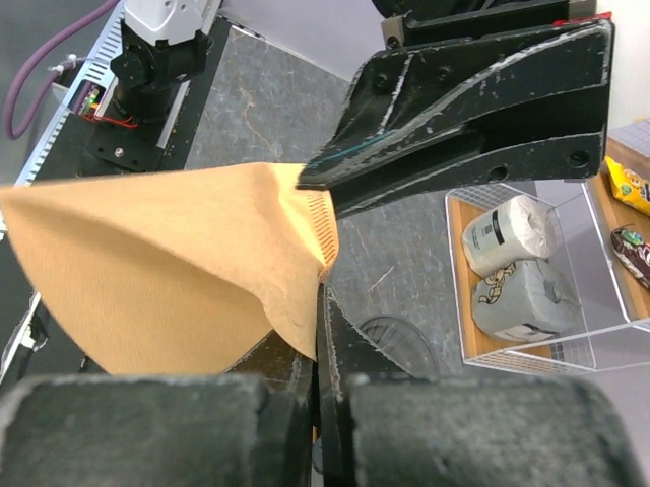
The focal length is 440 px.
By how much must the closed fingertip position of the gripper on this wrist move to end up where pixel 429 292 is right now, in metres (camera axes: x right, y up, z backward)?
(0.165, -0.059, -0.535)

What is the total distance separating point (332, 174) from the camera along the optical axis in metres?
0.167

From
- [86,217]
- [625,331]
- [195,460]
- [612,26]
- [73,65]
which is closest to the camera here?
[195,460]

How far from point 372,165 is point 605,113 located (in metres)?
0.095

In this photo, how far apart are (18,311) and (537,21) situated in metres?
0.481

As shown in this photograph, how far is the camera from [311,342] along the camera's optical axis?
96mm

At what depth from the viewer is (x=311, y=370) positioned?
3.17 inches

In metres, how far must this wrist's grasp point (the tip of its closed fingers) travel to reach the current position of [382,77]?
0.110

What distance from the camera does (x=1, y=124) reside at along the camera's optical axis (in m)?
0.483

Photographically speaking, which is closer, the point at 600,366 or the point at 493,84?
the point at 493,84

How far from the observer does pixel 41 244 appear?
0.454ft

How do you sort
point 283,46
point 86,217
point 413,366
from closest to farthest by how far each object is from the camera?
point 86,217 < point 413,366 < point 283,46

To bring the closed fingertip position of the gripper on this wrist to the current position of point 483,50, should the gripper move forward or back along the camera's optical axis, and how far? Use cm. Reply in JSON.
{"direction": "forward", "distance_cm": 2.7}

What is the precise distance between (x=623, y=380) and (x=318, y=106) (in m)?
0.658

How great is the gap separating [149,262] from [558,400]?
5.05 inches

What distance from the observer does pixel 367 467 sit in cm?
3.1

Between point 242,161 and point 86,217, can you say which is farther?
point 242,161

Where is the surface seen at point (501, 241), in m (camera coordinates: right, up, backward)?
(0.270, 0.002, -0.670)

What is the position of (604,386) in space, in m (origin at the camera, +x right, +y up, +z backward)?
(0.452, -0.231, -0.703)

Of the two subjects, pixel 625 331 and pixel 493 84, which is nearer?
pixel 493 84

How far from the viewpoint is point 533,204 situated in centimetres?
69.4

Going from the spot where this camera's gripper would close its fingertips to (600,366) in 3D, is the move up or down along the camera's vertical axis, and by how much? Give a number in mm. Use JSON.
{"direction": "down", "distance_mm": 176}

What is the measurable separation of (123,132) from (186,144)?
8.1cm

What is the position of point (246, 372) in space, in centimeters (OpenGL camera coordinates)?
(-1.4, -2.4, -8.0)

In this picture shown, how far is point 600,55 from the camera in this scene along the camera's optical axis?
0.158m

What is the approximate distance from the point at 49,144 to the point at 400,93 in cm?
47.0

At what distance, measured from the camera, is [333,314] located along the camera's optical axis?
116mm
